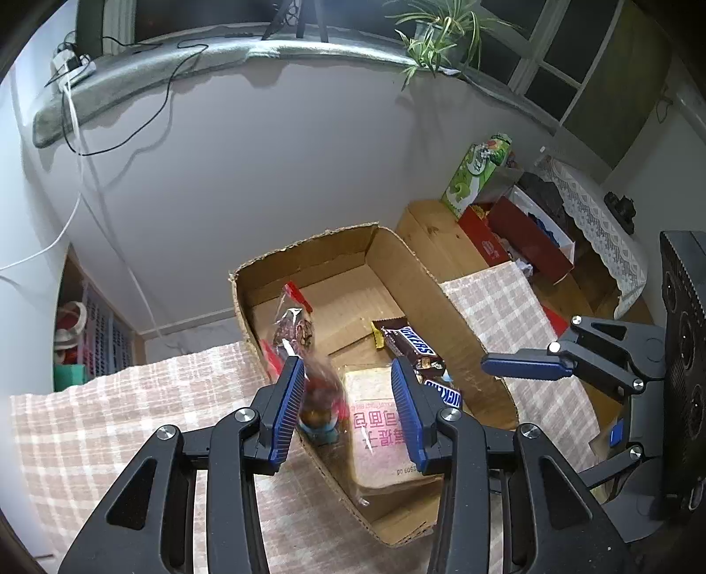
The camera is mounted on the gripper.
Would you say pixel <375, 163> or pixel <392, 117> is farther from the camera? pixel <375, 163>
Would you say pixel <334, 184> or pixel <213, 132> is farther from the camera? pixel <334, 184>
Would you say pixel <320, 141> or pixel <282, 337> is farther from the camera? pixel <320, 141>
Report the depth value at pixel <207, 104>. 339 millimetres
